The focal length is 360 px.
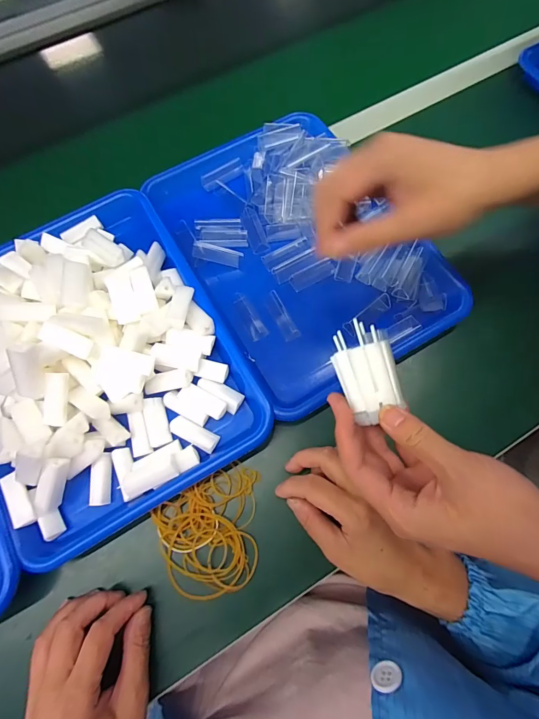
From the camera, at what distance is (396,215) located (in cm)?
25.6

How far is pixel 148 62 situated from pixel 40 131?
601 mm

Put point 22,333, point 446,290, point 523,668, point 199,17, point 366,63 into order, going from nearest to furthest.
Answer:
point 523,668, point 22,333, point 446,290, point 366,63, point 199,17

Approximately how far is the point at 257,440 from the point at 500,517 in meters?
0.188

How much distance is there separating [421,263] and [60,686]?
1.527 ft

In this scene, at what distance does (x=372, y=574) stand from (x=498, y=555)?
10.8 centimetres

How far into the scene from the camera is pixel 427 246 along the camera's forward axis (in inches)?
15.28

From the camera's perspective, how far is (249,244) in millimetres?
418

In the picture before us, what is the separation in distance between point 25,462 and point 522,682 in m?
0.405

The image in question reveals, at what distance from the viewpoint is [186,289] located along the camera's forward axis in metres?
0.363

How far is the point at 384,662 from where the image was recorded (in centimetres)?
24.6

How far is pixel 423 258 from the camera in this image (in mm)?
388

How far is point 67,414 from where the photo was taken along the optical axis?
332 mm

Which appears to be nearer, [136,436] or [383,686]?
[383,686]

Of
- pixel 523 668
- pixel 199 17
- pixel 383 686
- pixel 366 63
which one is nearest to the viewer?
pixel 383 686

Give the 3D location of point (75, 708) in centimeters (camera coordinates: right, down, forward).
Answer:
(-12.7, 22.8, 24.2)

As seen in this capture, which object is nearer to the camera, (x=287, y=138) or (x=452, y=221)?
(x=452, y=221)

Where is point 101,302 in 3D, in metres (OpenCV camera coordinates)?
(-0.164, -0.056, 0.355)

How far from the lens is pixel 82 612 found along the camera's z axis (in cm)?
28.4

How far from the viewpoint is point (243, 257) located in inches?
16.38

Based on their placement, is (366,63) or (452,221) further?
(366,63)

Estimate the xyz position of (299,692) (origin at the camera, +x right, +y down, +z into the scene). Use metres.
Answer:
(0.022, 0.239, 0.266)
